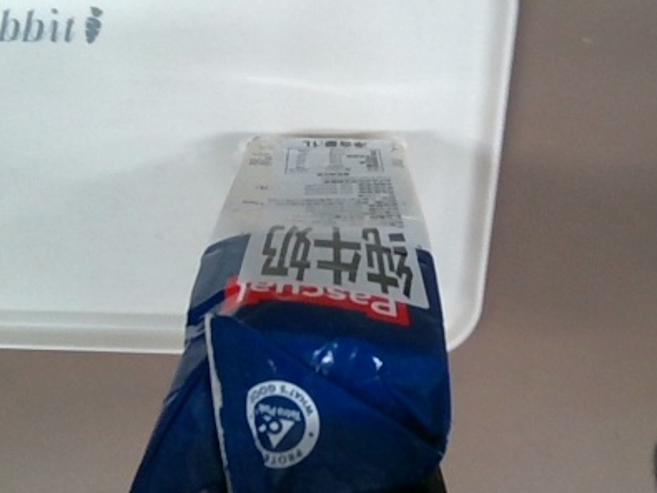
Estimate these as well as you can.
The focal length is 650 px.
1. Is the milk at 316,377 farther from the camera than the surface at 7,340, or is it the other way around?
the surface at 7,340
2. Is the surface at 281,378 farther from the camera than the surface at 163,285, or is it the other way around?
the surface at 163,285
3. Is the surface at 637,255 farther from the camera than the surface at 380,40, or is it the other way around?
the surface at 637,255
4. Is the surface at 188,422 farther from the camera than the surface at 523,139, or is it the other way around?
the surface at 523,139
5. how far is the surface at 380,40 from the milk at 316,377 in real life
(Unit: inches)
7.7 inches
